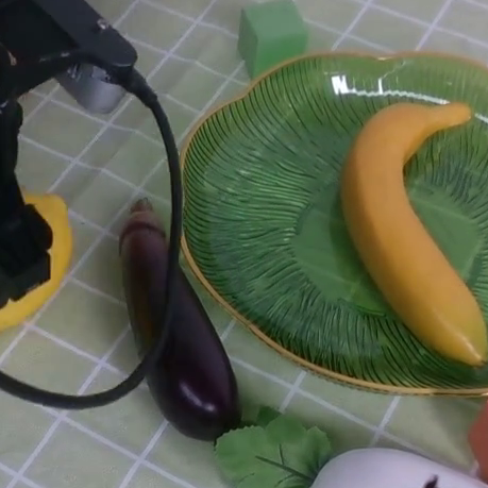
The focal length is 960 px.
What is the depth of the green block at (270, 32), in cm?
61.7
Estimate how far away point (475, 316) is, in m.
0.493
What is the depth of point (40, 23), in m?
0.408
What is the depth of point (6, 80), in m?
0.382
